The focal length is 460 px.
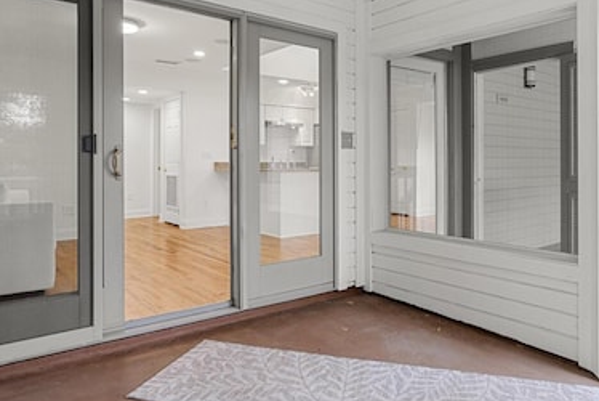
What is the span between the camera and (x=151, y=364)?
2865 millimetres

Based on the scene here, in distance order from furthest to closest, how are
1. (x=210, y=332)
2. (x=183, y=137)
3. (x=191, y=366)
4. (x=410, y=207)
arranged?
1. (x=183, y=137)
2. (x=410, y=207)
3. (x=210, y=332)
4. (x=191, y=366)

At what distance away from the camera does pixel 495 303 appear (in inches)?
120

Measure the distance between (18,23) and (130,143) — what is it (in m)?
6.89

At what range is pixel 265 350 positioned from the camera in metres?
2.99

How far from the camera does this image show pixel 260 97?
144 inches

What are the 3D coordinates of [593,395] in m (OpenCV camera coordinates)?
(1.46, 0.96, 2.22)

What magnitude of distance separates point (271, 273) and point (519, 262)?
1.87 meters

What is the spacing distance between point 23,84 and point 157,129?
22.2 ft

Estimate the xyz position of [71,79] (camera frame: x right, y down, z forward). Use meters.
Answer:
(-1.36, -0.74, 2.95)

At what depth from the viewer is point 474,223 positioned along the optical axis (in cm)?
347

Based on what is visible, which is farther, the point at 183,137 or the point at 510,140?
the point at 183,137

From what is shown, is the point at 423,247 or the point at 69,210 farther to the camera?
the point at 423,247

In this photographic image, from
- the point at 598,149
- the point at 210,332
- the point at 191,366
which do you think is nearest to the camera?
the point at 598,149

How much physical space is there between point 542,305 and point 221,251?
4061 millimetres

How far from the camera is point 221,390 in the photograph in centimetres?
251

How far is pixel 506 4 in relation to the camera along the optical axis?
9.07 ft

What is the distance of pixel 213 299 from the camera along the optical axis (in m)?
4.02

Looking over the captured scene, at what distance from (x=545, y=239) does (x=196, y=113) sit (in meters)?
6.31

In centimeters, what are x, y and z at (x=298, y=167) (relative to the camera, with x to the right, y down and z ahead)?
(1, -29, 402)

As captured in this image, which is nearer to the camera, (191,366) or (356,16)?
(191,366)

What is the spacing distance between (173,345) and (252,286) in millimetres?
747

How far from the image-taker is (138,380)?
2.67 meters
